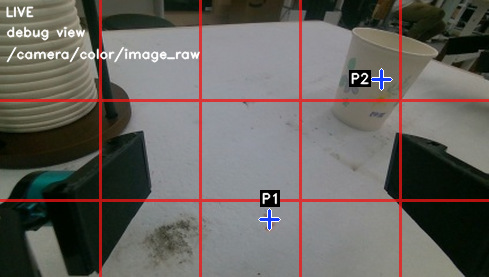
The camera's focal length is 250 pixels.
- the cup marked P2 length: 9.6 cm
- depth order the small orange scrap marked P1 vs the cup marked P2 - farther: the cup
